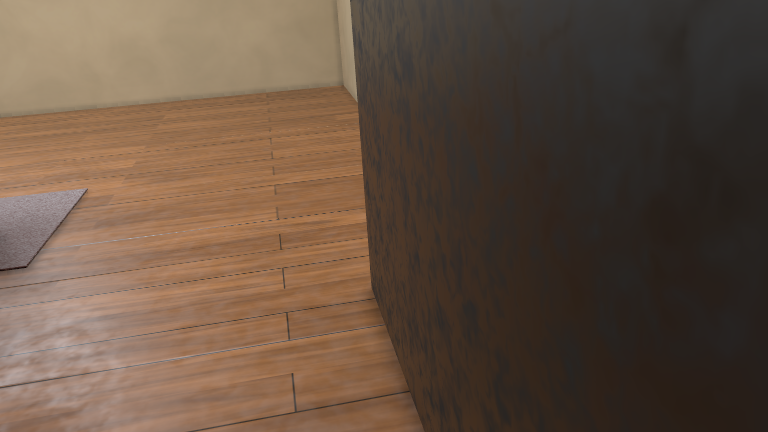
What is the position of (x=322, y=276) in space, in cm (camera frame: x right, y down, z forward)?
(-16.8, 16.6, 158.2)

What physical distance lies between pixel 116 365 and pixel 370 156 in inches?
28.36

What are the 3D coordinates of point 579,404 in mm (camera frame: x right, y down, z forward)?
(140, 135, 414)

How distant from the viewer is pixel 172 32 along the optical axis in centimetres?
382.4

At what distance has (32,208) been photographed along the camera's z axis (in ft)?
7.124

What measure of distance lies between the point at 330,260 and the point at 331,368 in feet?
1.619

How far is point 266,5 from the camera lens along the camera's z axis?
3.877m

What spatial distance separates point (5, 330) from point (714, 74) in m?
1.627

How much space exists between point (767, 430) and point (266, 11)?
4045 mm

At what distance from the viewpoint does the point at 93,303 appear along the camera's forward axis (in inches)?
59.77

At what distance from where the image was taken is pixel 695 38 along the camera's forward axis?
0.256 meters

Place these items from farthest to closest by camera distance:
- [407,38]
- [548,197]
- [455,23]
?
1. [407,38]
2. [455,23]
3. [548,197]

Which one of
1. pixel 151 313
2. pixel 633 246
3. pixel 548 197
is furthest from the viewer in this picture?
pixel 151 313

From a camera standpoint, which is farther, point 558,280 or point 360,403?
point 360,403

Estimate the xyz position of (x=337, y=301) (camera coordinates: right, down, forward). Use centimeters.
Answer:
(-11.7, 21.6, 145.9)

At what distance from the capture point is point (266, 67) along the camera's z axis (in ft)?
13.214

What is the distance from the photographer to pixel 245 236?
1.854m

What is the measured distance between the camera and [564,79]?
14.73 inches

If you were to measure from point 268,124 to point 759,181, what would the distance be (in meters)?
3.129

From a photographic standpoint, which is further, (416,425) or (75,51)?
(75,51)

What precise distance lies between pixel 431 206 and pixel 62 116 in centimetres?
371.2

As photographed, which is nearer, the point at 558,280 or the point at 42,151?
the point at 558,280

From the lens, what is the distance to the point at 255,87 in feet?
13.332
